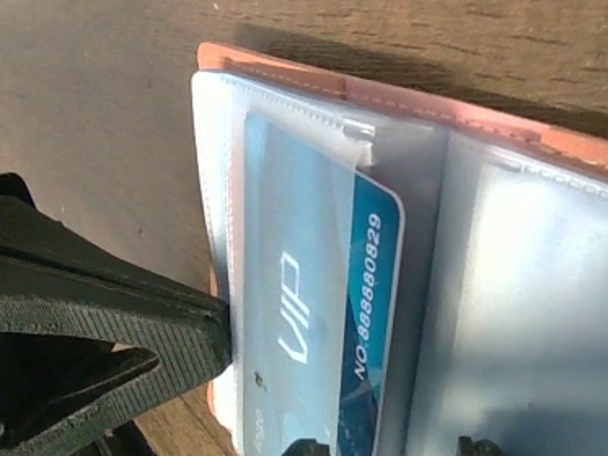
Along the depth axis, point (x=286, y=160) lies beyond point (x=524, y=272) by 3.2 cm.
The camera is separated from point (x=31, y=4) by 37.1 cm.
Between point (x=183, y=220) and point (x=541, y=248), the nearer to the camera turns out to be point (x=541, y=248).
